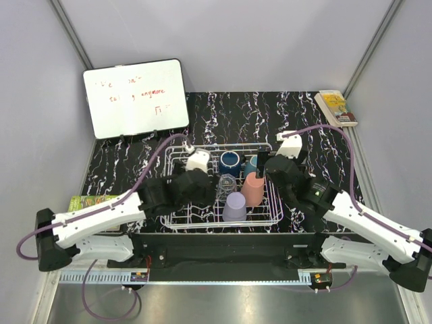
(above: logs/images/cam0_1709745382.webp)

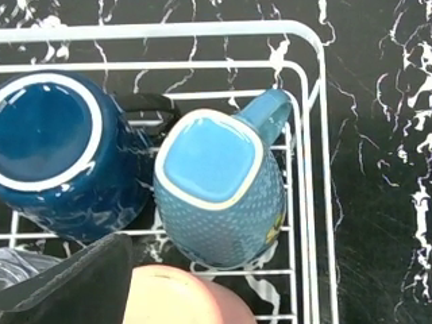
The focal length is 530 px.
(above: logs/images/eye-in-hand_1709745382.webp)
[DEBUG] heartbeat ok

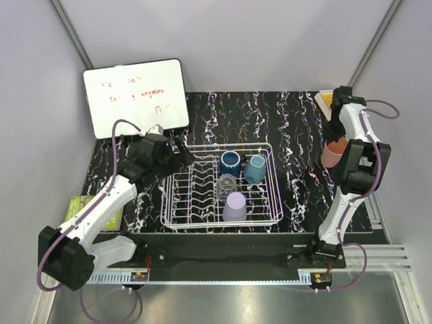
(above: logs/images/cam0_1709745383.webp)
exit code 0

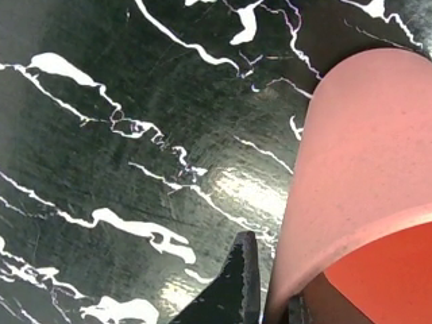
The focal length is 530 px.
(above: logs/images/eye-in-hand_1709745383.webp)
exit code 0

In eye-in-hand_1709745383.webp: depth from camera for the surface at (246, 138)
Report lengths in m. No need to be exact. Roughly 0.23 metres
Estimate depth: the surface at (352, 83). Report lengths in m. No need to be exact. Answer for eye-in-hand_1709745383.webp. Roughly 0.17 metres
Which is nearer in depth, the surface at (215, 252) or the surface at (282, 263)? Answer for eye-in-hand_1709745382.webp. The surface at (215, 252)
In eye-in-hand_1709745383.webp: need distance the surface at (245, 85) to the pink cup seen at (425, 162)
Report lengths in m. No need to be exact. Roughly 0.13 metres
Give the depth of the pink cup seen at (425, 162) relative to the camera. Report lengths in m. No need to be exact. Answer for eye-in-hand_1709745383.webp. Roughly 0.10 metres
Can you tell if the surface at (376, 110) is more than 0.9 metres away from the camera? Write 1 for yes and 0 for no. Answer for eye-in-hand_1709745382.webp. 0
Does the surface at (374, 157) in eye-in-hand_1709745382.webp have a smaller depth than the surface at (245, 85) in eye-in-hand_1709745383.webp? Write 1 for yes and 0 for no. 0
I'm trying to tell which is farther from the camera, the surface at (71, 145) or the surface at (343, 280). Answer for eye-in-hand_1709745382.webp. The surface at (343, 280)
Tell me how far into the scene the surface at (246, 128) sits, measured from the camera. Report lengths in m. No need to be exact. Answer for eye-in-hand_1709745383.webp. Roughly 0.23 metres
